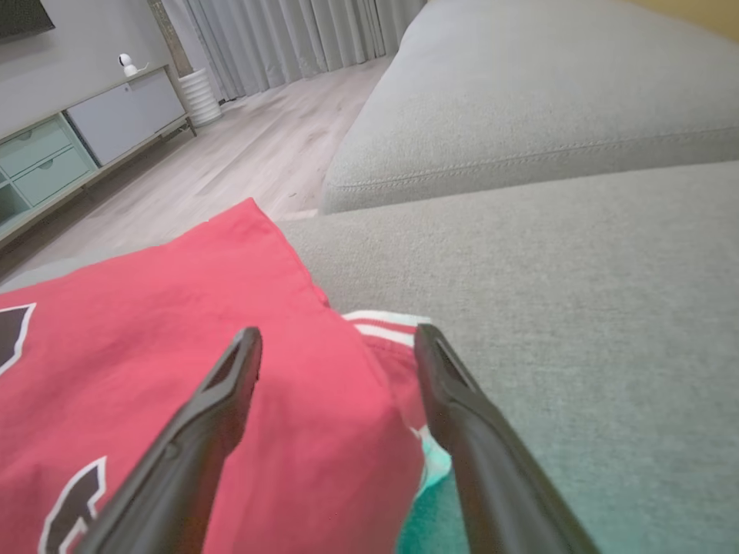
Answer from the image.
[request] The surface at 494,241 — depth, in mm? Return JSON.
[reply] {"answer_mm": 229}
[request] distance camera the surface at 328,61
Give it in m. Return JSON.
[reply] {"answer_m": 3.349}
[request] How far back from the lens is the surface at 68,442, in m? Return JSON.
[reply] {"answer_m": 0.099}
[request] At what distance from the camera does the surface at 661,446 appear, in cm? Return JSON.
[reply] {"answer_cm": 11.9}
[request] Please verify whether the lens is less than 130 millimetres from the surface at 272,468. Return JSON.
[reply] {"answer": true}
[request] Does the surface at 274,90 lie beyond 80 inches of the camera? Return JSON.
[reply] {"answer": true}
